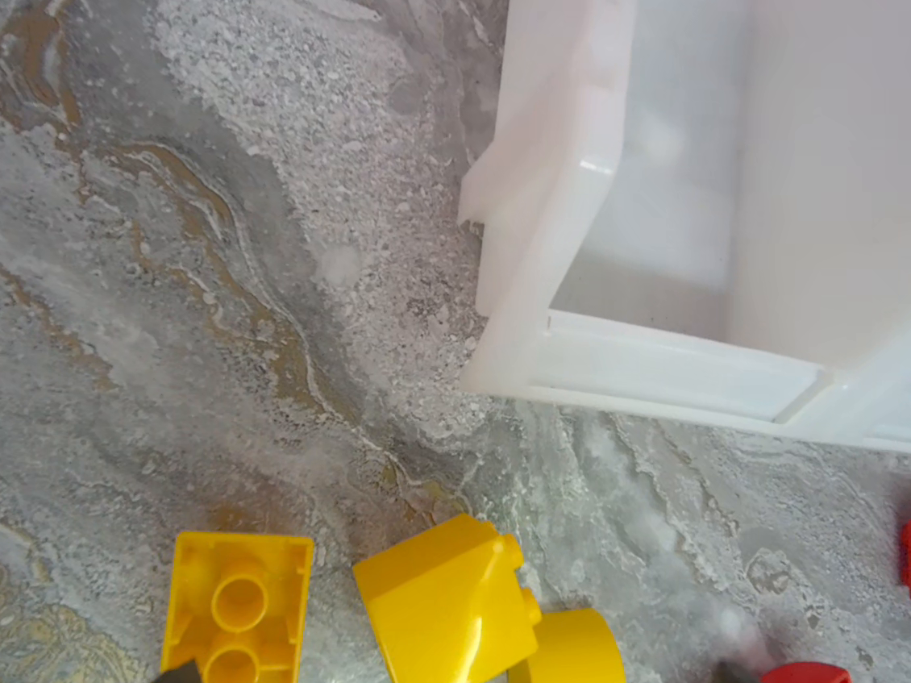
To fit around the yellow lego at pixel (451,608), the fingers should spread 3.9 centimetres.
